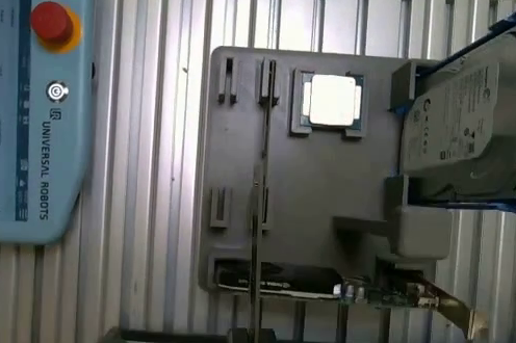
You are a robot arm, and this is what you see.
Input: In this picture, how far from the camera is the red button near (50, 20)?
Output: Roughly 31 cm from the viewpoint.
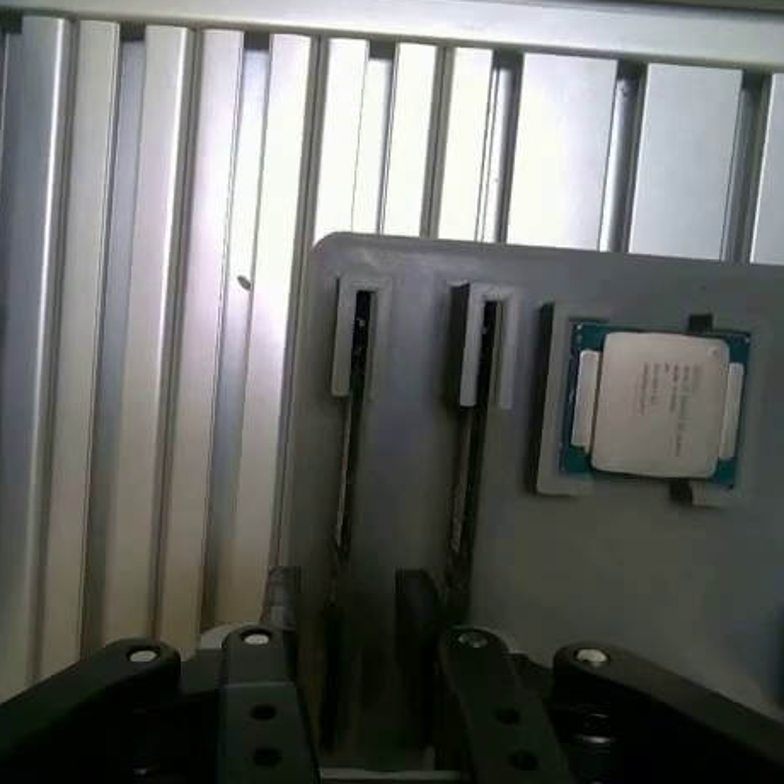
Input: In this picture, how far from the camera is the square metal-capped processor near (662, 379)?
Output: Roughly 20 cm from the viewpoint.
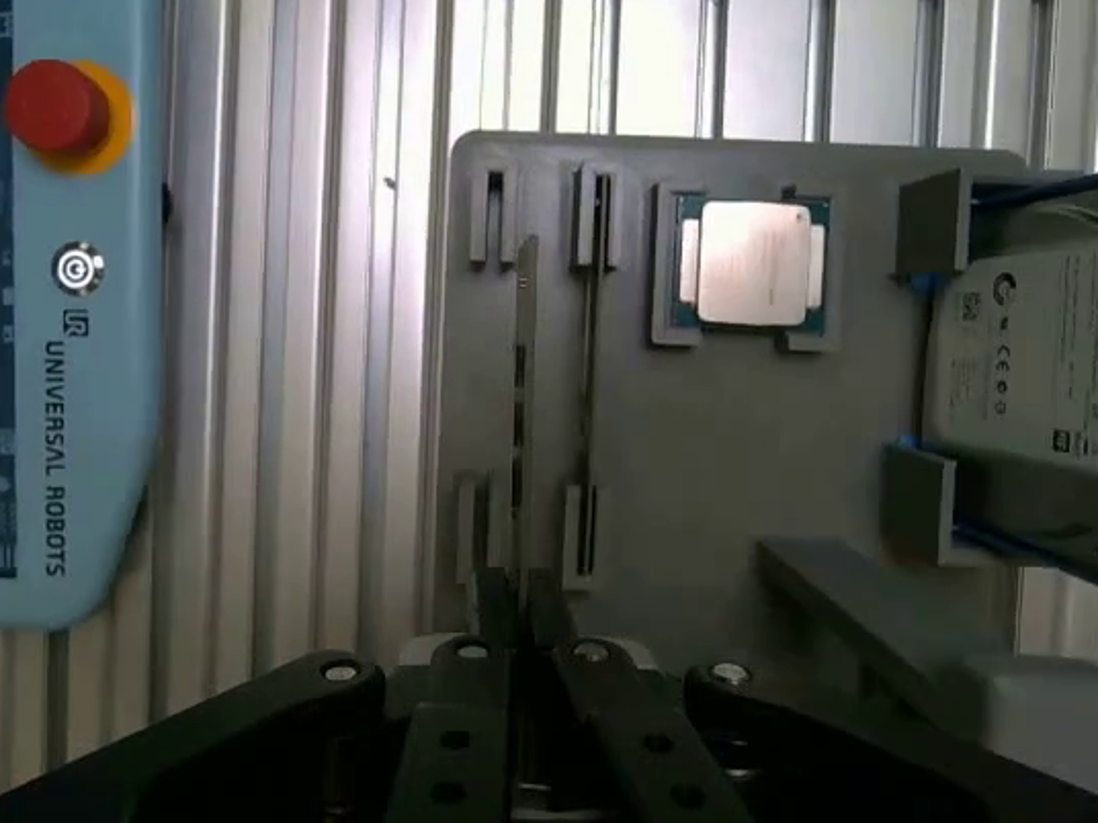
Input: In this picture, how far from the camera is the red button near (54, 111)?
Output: Roughly 24 cm from the viewpoint.
